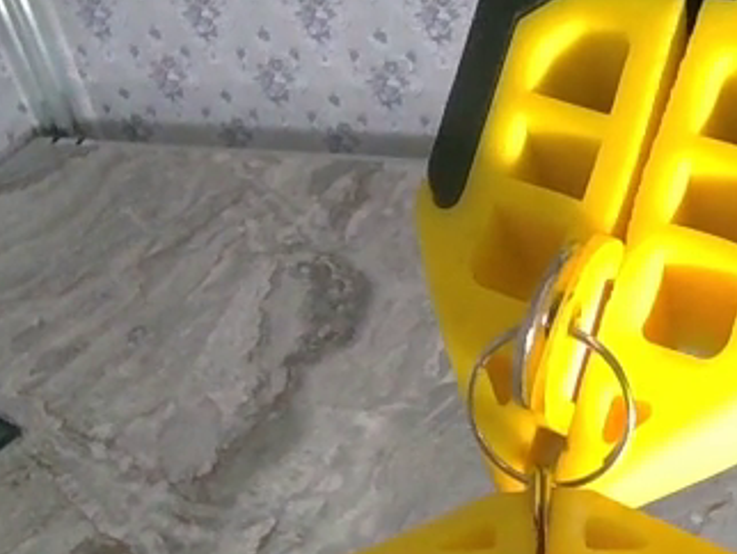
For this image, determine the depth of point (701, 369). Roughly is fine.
0.09 meters
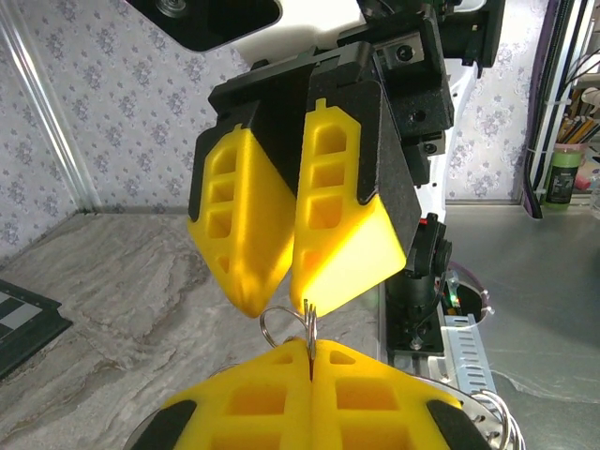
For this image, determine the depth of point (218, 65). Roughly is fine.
0.72 meters
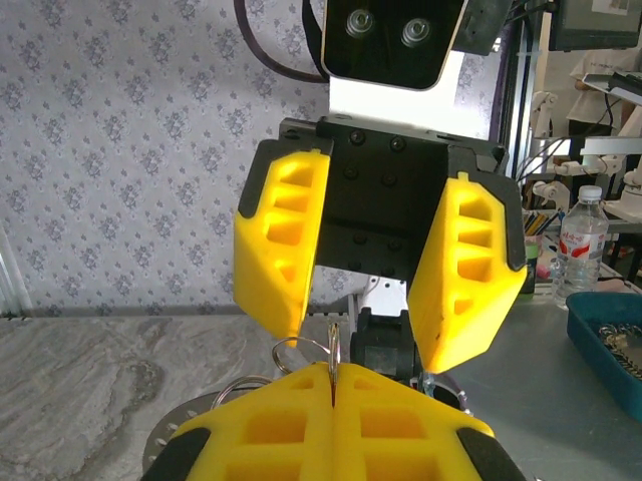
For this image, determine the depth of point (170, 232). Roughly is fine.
0.79 meters
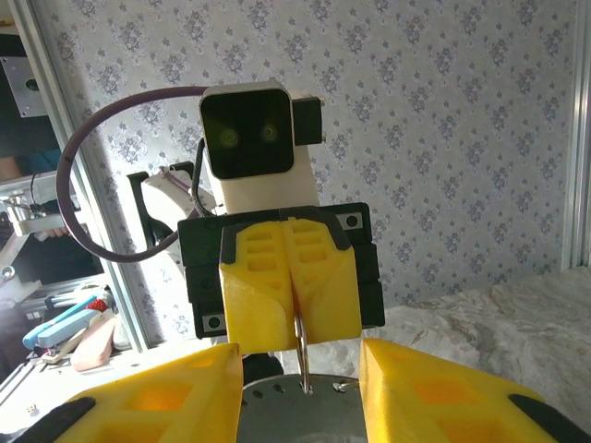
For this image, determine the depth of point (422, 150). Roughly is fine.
0.76 meters
